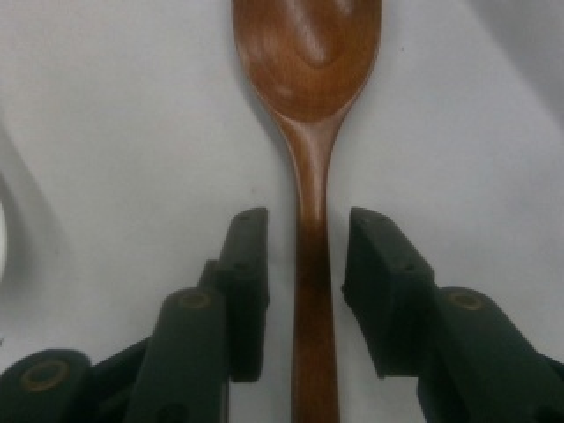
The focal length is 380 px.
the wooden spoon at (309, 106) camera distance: 0.091 metres
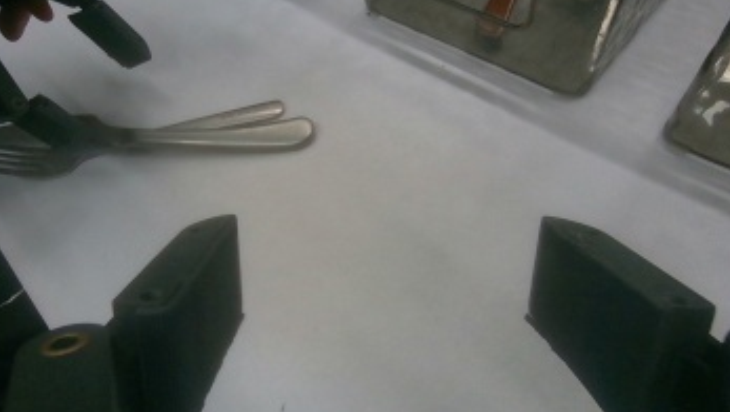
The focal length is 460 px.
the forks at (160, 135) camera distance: 0.272 metres
